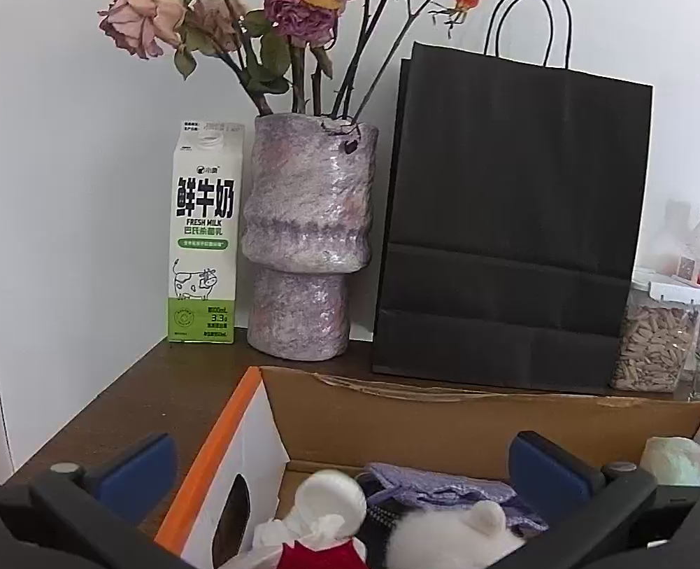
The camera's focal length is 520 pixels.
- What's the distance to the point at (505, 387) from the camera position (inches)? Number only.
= 20.2
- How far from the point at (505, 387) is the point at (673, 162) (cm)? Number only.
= 37.3
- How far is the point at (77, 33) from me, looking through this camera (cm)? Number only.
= 57.8
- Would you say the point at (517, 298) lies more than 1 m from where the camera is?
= nope
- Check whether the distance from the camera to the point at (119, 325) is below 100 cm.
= yep
